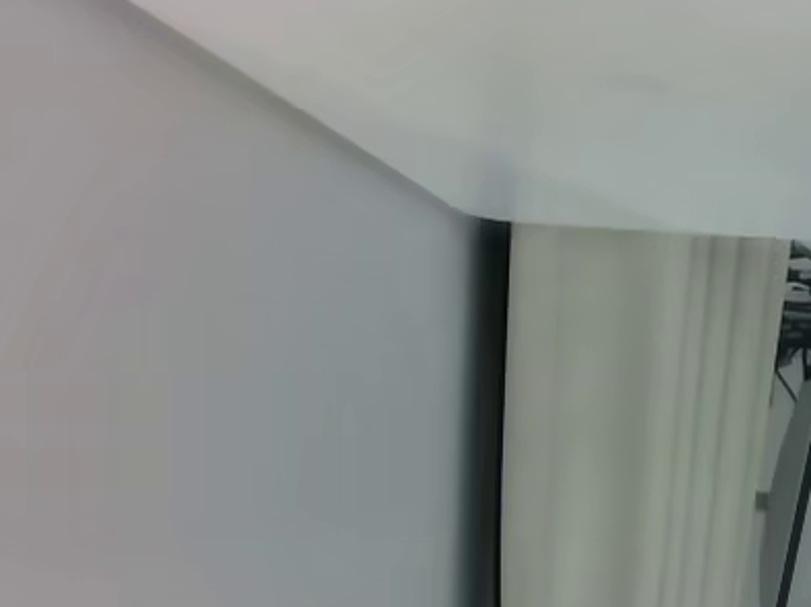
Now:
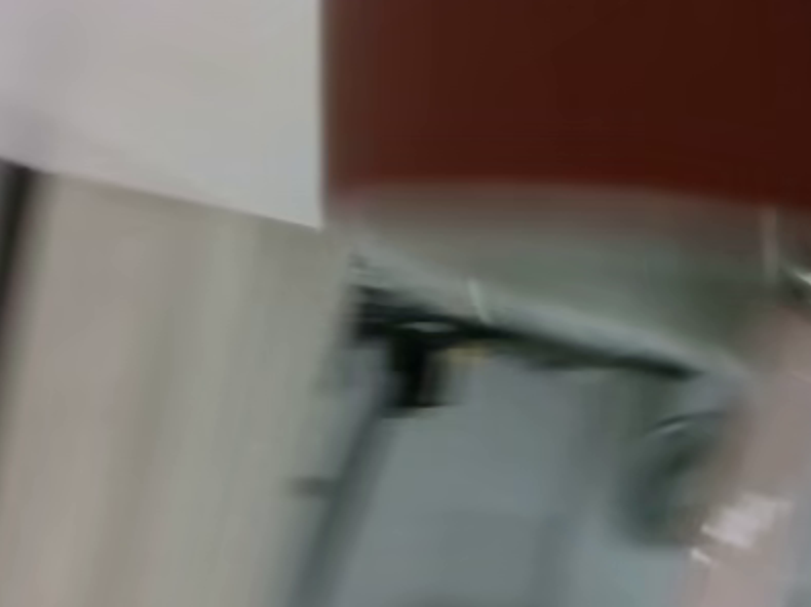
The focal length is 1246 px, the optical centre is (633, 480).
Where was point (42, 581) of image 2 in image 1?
[571, 591]
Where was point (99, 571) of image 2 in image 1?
[616, 577]
